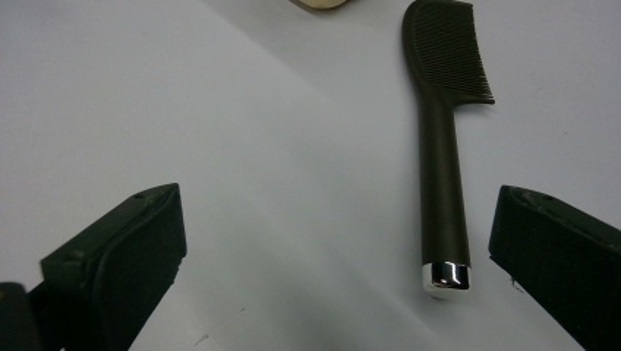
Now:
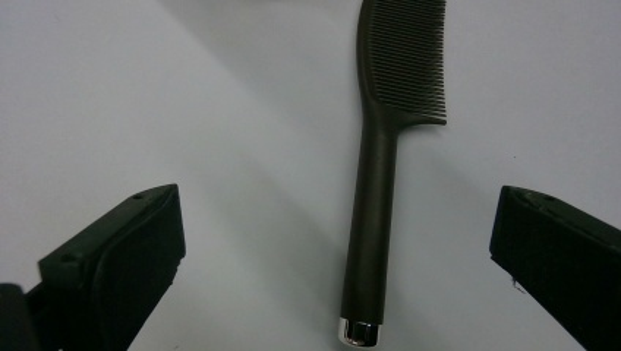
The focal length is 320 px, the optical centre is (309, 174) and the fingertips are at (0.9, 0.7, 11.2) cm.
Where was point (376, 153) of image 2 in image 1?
[437, 120]
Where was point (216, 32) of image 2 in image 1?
[277, 41]
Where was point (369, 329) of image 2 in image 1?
[458, 270]
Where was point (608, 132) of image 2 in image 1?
out of view
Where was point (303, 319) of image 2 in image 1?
[377, 280]
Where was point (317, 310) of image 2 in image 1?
[390, 272]
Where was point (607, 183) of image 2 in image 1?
out of view
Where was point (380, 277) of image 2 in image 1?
[459, 221]
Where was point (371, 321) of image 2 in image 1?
[458, 262]
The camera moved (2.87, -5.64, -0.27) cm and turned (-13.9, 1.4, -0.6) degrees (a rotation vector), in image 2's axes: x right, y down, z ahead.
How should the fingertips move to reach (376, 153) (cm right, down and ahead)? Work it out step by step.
Same point in image 1: (437, 120)
Lens distortion: small
With the camera's turn undone = (437, 120) rotated by (13.9, -1.4, 0.6) degrees = (438, 37)
Disparity in y = 37 - 153 = -116 px
Pixels from centre = 37 - 174 = -137 px
Depth = (focal length * move down - pixels from centre * move ahead) / disparity = (320 * (-5.64) - (-137) * (-0.27)) / (-116) = (-1804.8 - 36.99) / (-116) = -1841.79 / (-116) = 15.9 cm
Right of the camera = (x - centre x) * depth / focal length = (376 - 309) * 15.9 / 320 = 3.3 cm
Down from the camera = (y - centre y) * depth / focal length = (153 - 174) * 15.9 / 320 = -1.0 cm
Offset = (right, down, depth) - fingertips = (3.3, -1.0, 15.9) - (0.9, 0.7, 11.2) = (2.4, -1.7, 4.7) cm
If I closed now, would that point be between the fingertips? no
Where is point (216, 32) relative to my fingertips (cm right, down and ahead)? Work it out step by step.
Same point in image 1: (277, 41)
Lens distortion: small
With the camera's turn undone = (277, 41) rotated by (13.9, -1.4, 0.6) degrees = (266, -64)
Disparity in y = -64 - 32 = -96 px
Pixels from centre = -64 - 174 = -238 px
Depth = (focal length * move down - pixels from centre * move ahead) / disparity = (320 * (-5.64) - (-238) * (-0.27)) / (-96) = (-1804.8 - 64.26) / (-96) = -1869.06 / (-96) = 19.5 cm
Right of the camera = (x - centre x) * depth / focal length = (216 - 309) * 19.5 / 320 = -5.7 cm
Down from the camera = (y - centre y) * depth / focal length = (32 - 174) * 19.5 / 320 = -8.7 cm
Offset = (right, down, depth) - fingertips = (-5.7, -8.7, 19.5) - (0.9, 0.7, 11.2) = (-6.6, -9.4, 8.3) cm
If I closed now, would that point be between the fingertips? no
